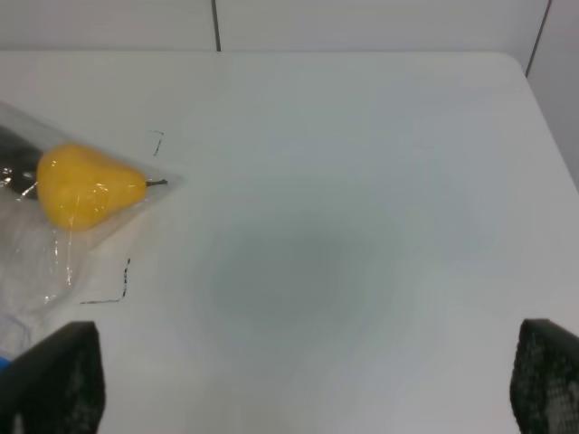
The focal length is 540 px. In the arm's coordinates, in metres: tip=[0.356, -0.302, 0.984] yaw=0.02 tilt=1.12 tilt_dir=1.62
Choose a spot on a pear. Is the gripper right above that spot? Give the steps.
Pear: pixel (86, 185)
Where the gripper would land: below the picture
Error right in the picture ≈ -0.187 m
Error up in the picture ≈ 0.274 m
Picture right, in the arm's axes = (cos(yaw), sin(yaw)) = (cos(0.02), sin(0.02)) = (1.000, 0.020)
Picture up, in the arm's axes = (-sin(yaw), cos(yaw)) = (-0.020, 1.000)
Move = error right × picture right + error up × picture up = -0.187 × (1.000, 0.020) + 0.274 × (-0.020, 1.000) = (-0.192, 0.270) m
New position = tip + move = (0.356, -0.302) + (-0.192, 0.270) = (0.164, -0.032) m
Distance to move = √((-0.192)² + 0.270²) = 0.331 m
Lined up (within 0.02 m)? 0.331 ≥ 0.02, so no
